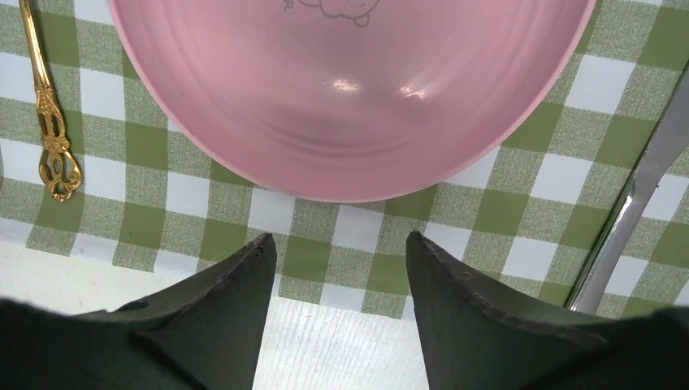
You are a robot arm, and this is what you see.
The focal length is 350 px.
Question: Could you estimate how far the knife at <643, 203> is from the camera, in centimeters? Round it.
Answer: 18 centimeters

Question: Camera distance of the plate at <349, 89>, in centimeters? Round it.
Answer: 17 centimeters

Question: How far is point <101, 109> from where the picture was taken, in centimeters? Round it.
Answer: 19 centimeters

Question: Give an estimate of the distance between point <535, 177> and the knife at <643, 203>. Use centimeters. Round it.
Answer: 6 centimeters

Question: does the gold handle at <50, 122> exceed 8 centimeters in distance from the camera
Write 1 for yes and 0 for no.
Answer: 1

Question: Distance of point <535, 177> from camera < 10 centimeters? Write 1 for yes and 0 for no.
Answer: 0

